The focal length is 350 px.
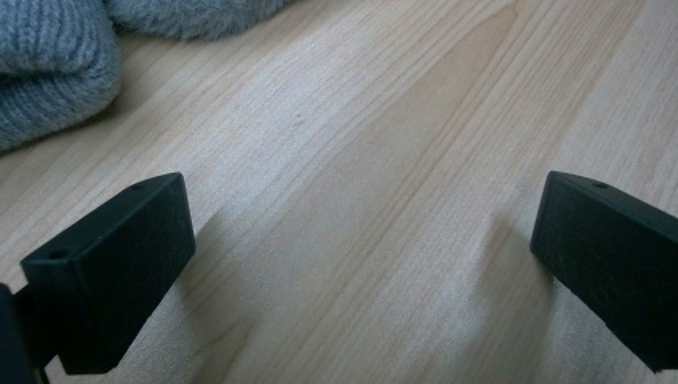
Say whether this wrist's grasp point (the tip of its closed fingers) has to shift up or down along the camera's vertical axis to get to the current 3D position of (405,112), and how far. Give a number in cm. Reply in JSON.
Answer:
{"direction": "up", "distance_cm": 3.2}

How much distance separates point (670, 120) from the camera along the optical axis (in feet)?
0.365

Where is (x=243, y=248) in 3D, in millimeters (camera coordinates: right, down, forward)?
(-25, 16, 94)

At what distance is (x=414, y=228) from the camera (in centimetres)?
9.7

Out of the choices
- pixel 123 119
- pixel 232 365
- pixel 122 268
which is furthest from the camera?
pixel 123 119

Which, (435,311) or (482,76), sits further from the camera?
(482,76)

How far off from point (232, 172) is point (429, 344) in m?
0.071

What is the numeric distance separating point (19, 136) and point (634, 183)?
183 mm

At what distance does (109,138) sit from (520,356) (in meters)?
0.131

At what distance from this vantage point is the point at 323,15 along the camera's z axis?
5.08 inches

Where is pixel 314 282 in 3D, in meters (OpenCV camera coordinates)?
(-0.006, 0.024, 0.090)

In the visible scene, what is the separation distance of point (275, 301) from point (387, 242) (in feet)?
0.110

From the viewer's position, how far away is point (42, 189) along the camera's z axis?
10.0 centimetres

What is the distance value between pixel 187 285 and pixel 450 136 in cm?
8.7

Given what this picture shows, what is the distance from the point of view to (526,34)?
12.6 cm

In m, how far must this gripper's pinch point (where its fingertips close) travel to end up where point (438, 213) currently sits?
0.023

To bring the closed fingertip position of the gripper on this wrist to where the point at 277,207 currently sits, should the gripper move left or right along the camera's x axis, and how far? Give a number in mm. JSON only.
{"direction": "left", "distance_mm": 28}

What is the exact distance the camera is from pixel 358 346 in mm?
84

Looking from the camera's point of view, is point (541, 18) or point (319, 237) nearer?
point (319, 237)

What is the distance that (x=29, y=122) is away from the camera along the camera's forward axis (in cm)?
9.8

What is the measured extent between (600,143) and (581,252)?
2.23 inches

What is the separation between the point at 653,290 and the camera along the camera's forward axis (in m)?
0.058

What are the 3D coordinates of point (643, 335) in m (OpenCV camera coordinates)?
(0.054, 0.025, 0.060)

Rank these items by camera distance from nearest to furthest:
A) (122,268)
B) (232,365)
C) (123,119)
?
(122,268), (232,365), (123,119)

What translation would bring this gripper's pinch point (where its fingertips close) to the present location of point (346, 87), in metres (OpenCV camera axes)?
(-0.008, -0.042, 0.003)

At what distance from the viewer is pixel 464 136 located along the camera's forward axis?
109 millimetres
